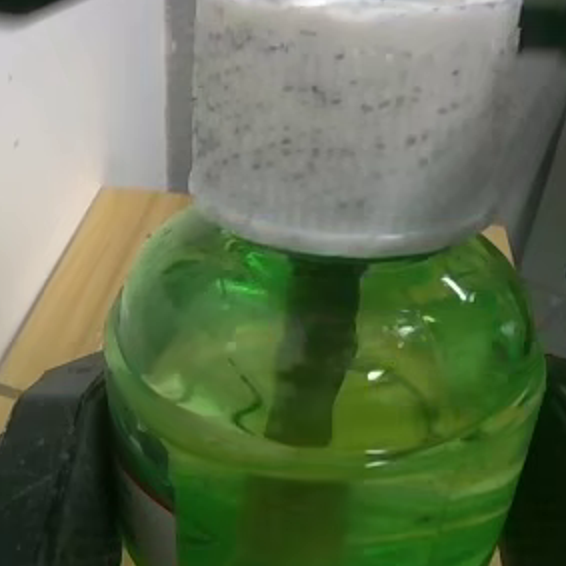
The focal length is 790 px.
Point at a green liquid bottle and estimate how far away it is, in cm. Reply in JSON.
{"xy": [345, 479], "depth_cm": 6.5}
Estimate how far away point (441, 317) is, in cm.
6.6
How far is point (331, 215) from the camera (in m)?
0.060
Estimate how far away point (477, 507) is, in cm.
7.0
